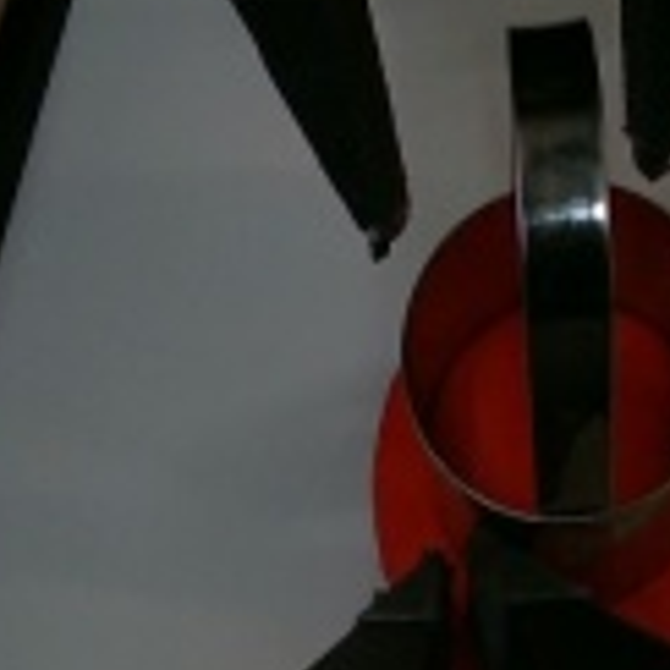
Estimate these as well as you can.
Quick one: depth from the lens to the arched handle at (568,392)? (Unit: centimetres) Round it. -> 11 cm
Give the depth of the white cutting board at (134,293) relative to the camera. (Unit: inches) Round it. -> 9 in
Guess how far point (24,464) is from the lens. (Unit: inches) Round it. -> 8 in
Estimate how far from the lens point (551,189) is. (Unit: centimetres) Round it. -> 11 cm
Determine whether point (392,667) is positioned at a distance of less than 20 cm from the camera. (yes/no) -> yes
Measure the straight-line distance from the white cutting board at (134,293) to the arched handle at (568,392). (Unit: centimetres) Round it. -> 13 cm
